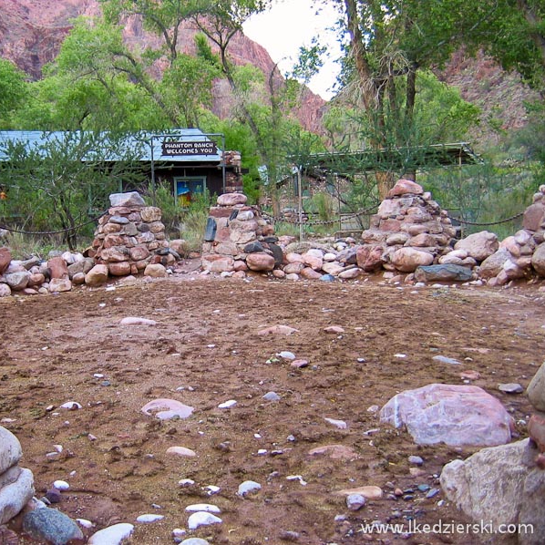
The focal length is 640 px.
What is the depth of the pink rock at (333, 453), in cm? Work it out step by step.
Edge pixels: (309, 451), (358, 456)
Actual span ≈ 26.3 cm
Span in the image = √((358 − 309)² + (456 − 451)²) = 49 px
Distance from the camera = focal length × actual span ÷ span in the image = 640 × 26.3 ÷ 49 = 343.5 cm
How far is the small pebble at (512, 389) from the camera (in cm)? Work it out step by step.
Edge pixels: (497, 388), (523, 388)
Actual span ≈ 17.6 cm
Span in the image = 523 − 497 = 26 px
Distance from the camera = focal length × actual span ÷ span in the image = 640 × 17.6 ÷ 26 = 433.2 cm
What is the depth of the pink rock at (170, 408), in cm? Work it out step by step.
Edge pixels: (140, 409), (194, 409)
Actual span ≈ 35.2 cm
Span in the image = 194 − 140 = 54 px
Distance from the camera = focal length × actual span ÷ span in the image = 640 × 35.2 ÷ 54 = 417.2 cm
